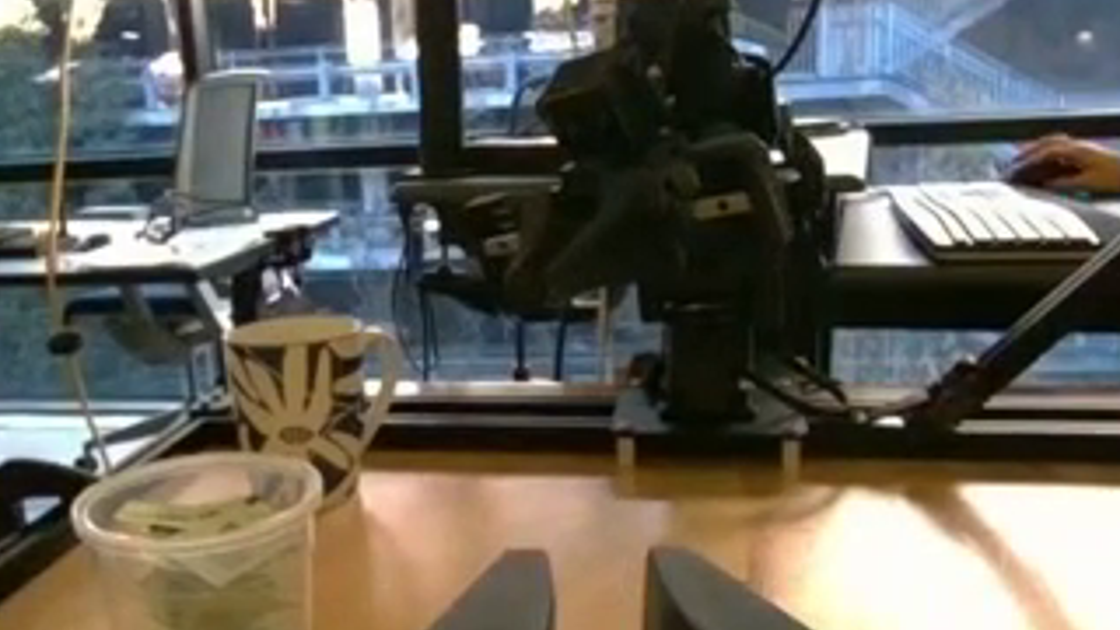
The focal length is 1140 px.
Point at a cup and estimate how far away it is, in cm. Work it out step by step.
Pixel: (306, 418)
Endpoints: (230, 368), (376, 427)
Span in the image = sqrt((376 - 230)**2 + (427 - 368)**2) = 157 px
True span ~ 9.8 cm
Depth = focal length * true span / span in the image = 1140 * 9.8 / 157 = 71.2 cm
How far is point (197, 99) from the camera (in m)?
2.990
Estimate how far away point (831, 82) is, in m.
3.037
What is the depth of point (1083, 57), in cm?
289.8
